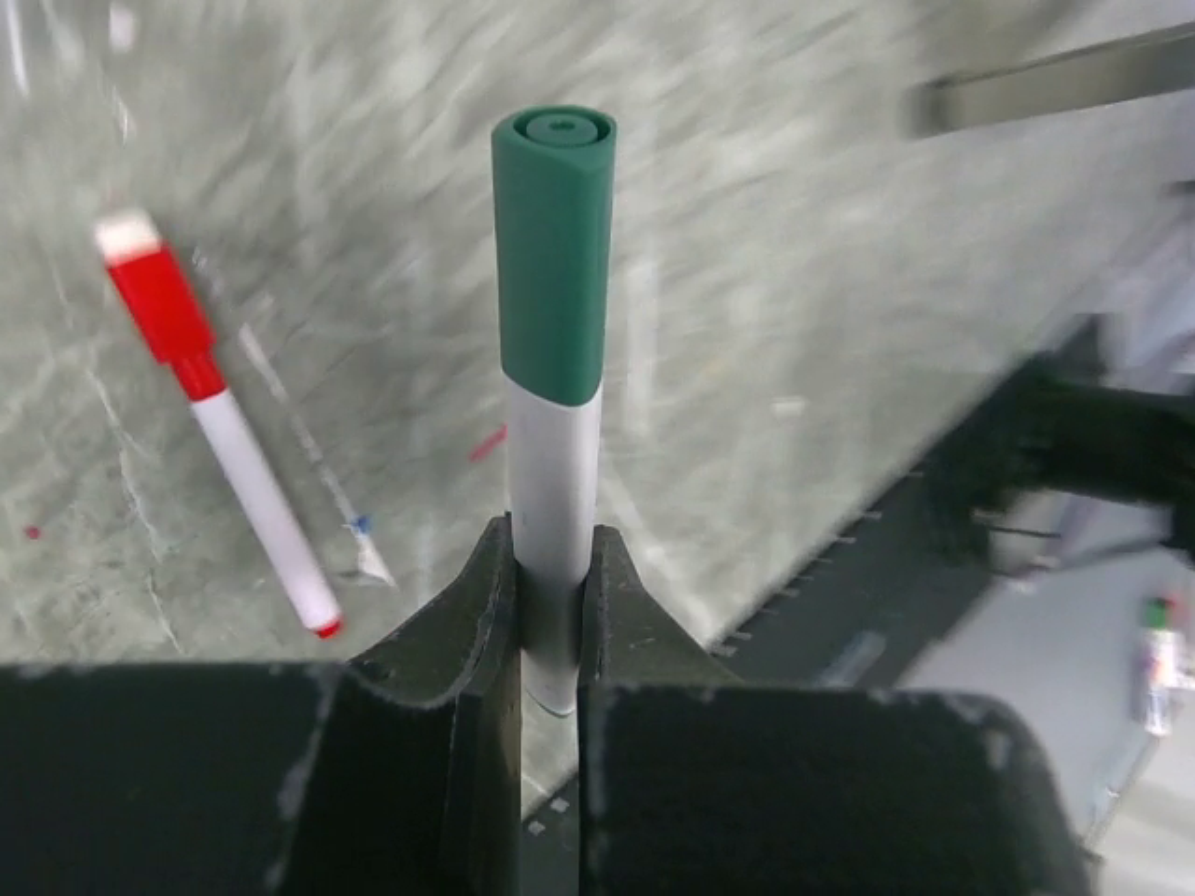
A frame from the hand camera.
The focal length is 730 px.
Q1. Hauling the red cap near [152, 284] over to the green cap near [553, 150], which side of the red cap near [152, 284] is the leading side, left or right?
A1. right

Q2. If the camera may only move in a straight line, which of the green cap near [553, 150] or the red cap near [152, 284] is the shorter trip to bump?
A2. the green cap

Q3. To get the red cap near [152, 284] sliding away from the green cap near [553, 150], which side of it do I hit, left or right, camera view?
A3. right

